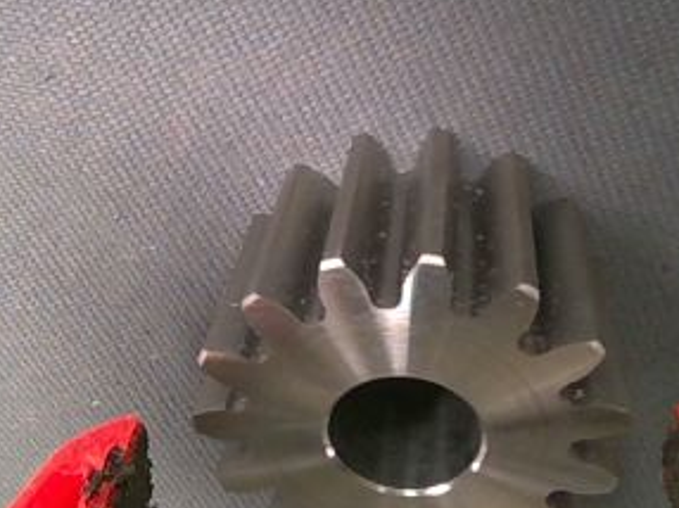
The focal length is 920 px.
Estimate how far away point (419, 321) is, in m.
0.079
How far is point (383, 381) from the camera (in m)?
0.094
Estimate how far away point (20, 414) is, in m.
0.125
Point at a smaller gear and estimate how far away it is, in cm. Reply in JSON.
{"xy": [407, 369], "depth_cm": 8.1}
